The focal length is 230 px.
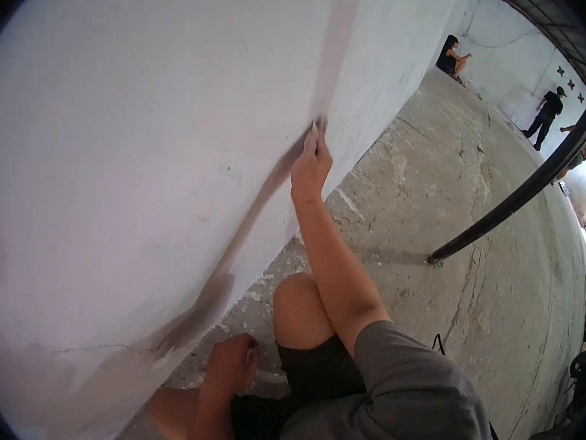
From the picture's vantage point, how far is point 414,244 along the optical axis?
97.0cm

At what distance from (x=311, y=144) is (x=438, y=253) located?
2.731 ft

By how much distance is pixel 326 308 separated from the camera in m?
0.371

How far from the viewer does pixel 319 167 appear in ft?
1.213

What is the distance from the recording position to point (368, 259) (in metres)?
0.911

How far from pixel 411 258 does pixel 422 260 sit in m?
0.060

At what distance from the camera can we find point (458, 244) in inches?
27.59

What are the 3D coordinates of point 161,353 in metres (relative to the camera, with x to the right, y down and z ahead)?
(-0.306, 0.310, 0.393)

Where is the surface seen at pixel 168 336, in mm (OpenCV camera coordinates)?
(-264, 246, 381)

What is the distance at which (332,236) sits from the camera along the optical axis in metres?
0.364

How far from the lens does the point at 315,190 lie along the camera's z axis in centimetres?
37.0

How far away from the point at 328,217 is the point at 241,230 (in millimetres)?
163

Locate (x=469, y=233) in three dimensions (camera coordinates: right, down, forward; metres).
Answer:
(0.696, 0.049, 0.691)

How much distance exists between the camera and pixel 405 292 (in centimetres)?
84.3

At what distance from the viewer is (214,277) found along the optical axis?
0.434 m
